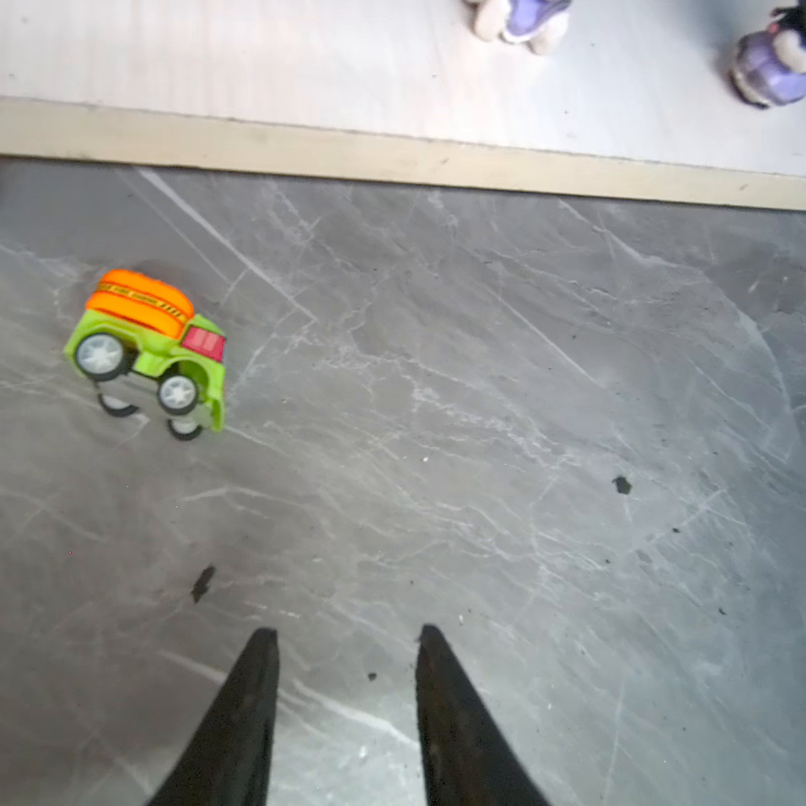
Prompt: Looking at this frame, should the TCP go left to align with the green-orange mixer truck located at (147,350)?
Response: yep

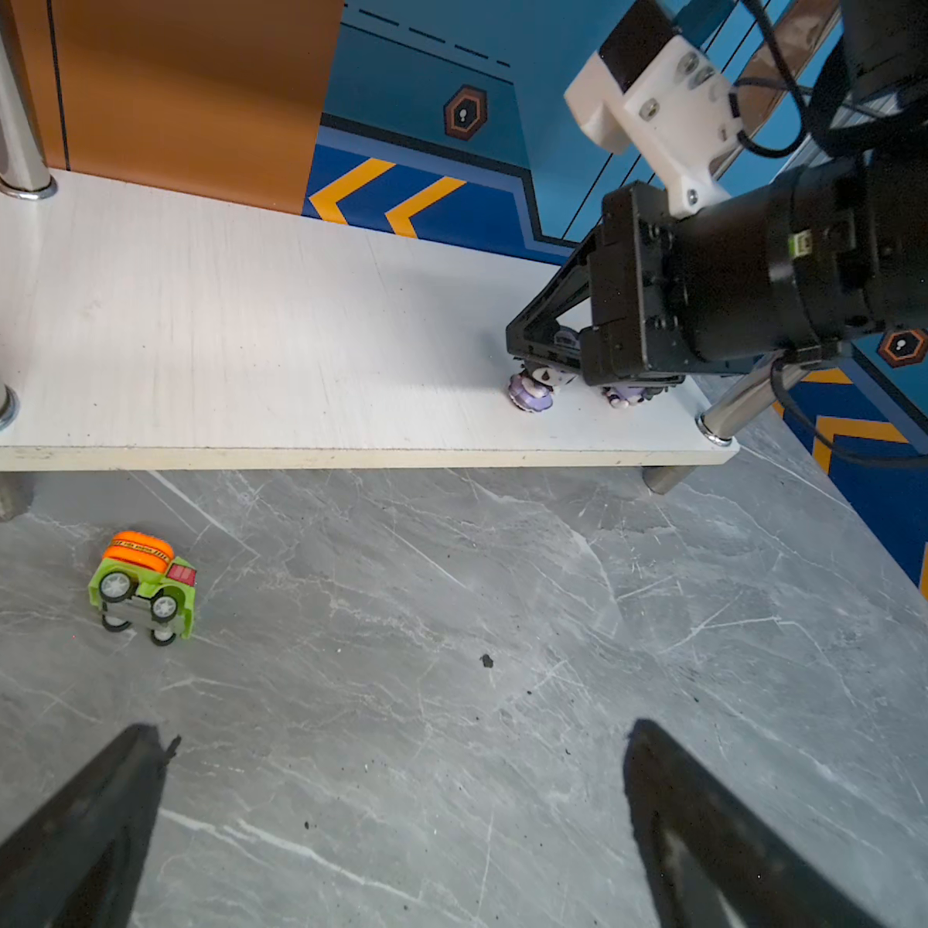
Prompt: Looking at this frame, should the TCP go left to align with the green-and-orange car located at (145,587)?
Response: yep

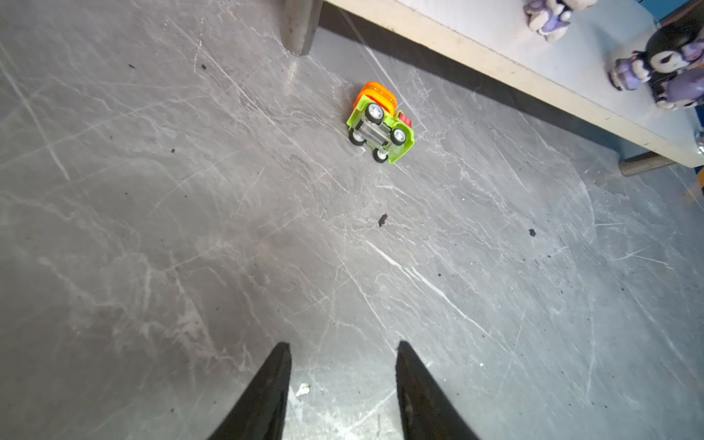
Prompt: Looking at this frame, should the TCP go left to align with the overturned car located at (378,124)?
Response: nope

